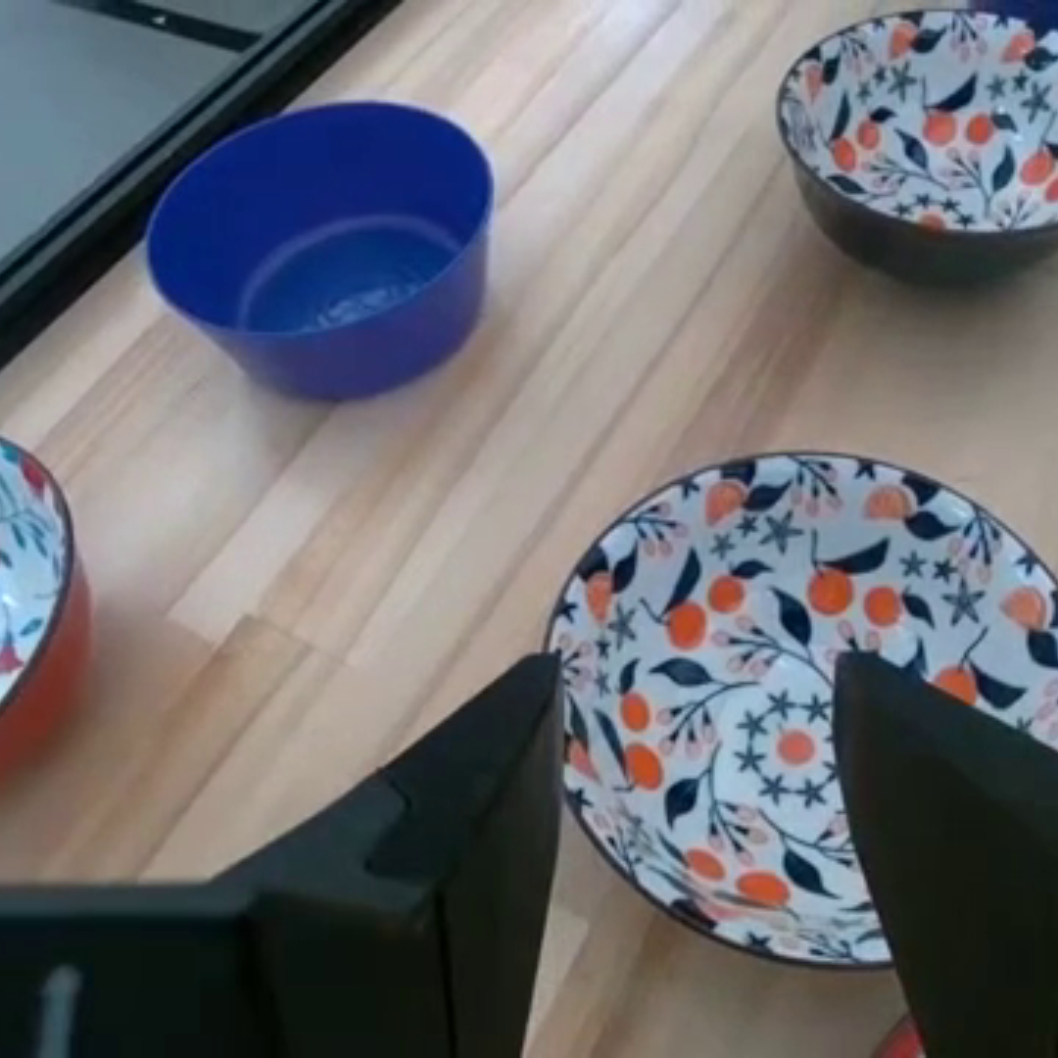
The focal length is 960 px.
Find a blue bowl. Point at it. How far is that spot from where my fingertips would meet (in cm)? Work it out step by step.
Where the fingertips would meet: at (707, 704), depth ≈ 11.0 cm
Blue bowl: at (321, 221), depth ≈ 37.4 cm
Forward = object depth - fingertip depth = 37.4 - 11.0 = 26.4 cm
Right of the fingertips ≈ -12.7 cm
Down from the fingertips ≈ -14.4 cm
Total distance = sqrt(forward^2 + right^2 + down^2) = sqrt(26.4^2 + (-12.7)^2 + (-14.4)^2) = 32.6 cm
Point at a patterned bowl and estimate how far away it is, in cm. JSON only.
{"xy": [968, 127], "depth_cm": 35.3}
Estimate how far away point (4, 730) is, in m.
0.227
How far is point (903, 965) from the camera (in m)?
0.087
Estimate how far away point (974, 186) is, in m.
0.352
